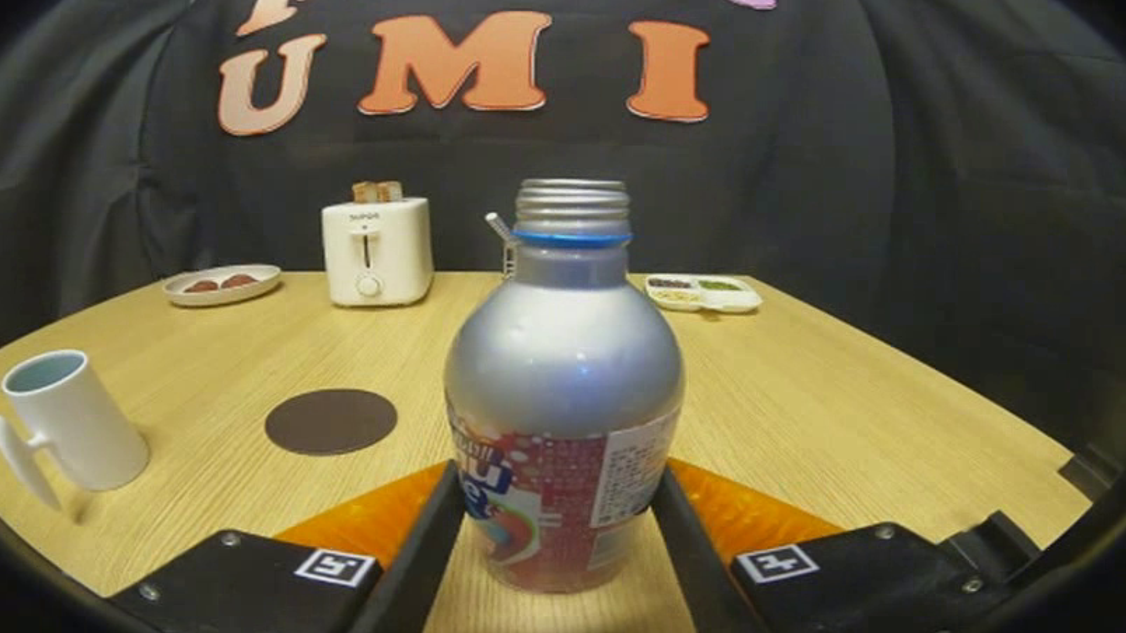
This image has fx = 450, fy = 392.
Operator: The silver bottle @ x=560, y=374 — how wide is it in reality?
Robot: Roughly 6.2 centimetres.
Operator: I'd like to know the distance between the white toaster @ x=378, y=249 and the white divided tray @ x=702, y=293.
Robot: ~42.3 centimetres
